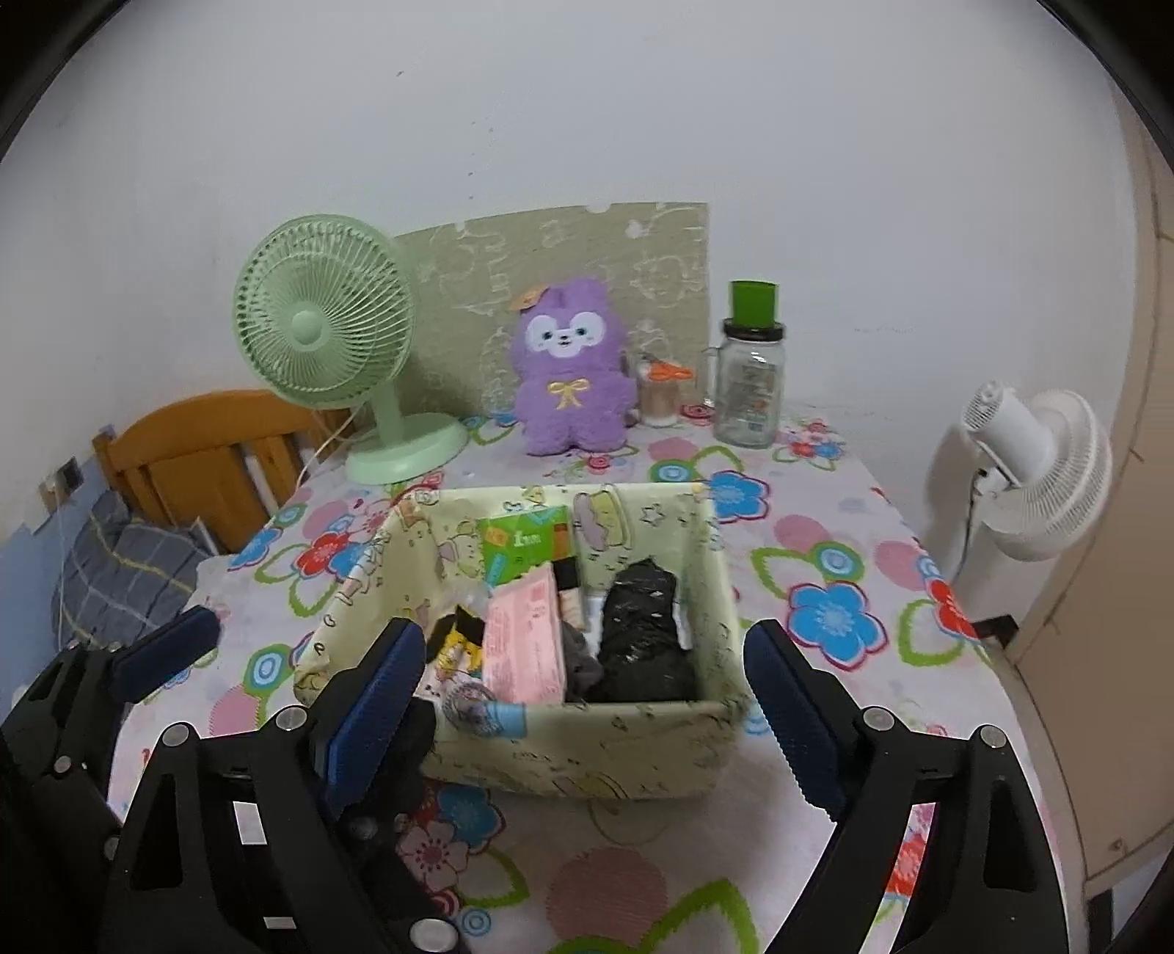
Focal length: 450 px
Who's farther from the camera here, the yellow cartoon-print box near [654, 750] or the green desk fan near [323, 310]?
The green desk fan is deeper.
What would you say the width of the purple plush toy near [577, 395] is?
The purple plush toy near [577, 395]: about 124 mm.
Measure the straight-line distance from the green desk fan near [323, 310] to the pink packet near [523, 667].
About 377 mm.
